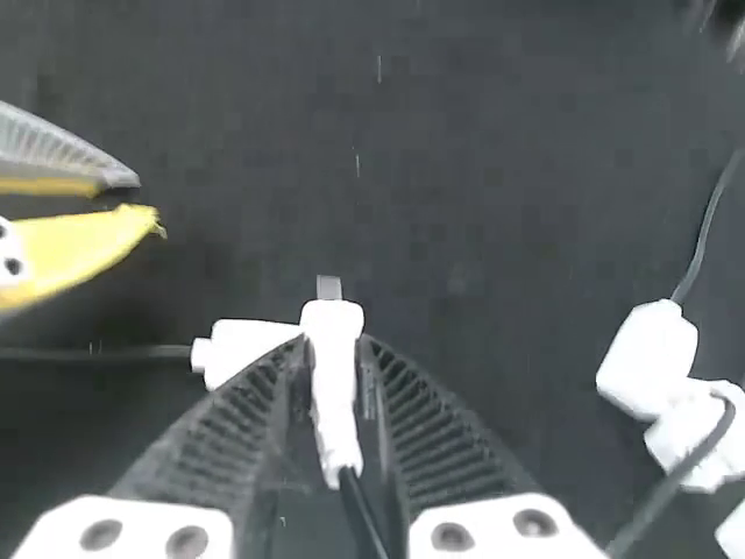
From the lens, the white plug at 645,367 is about 23.7 centimeters away.
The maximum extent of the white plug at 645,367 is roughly 5.6 centimeters.
